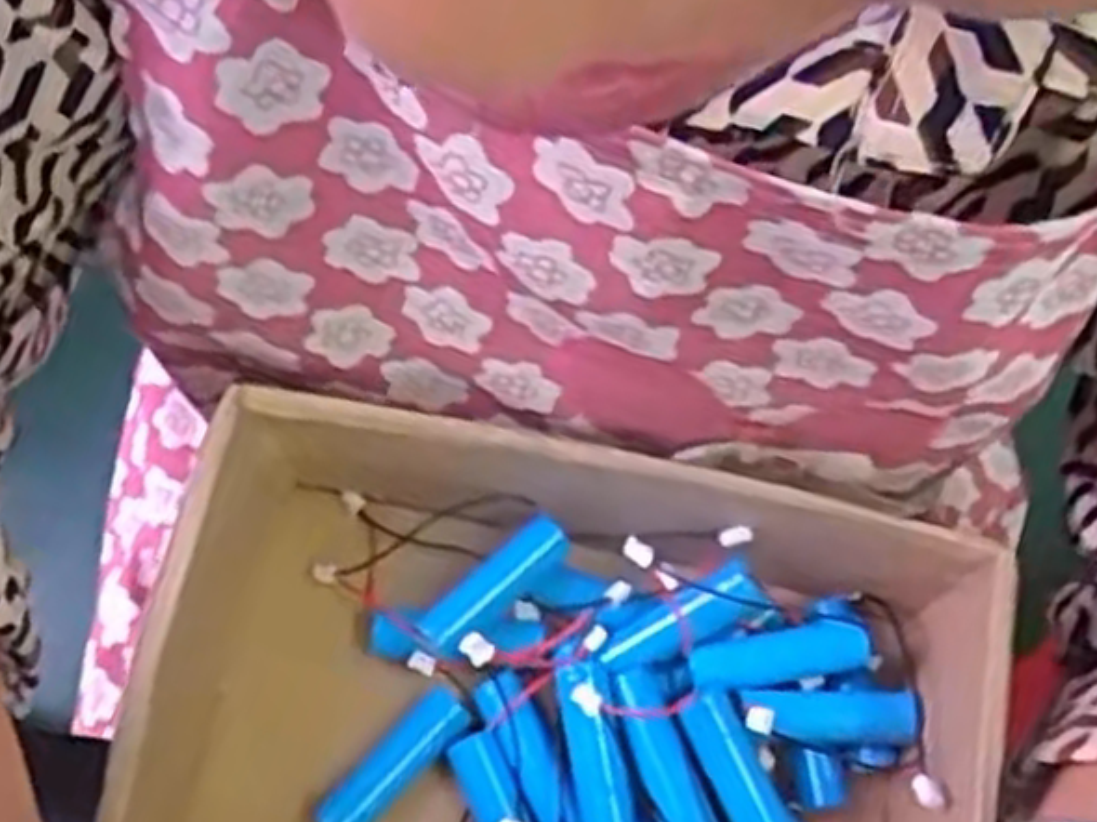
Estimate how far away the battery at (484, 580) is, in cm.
36.4
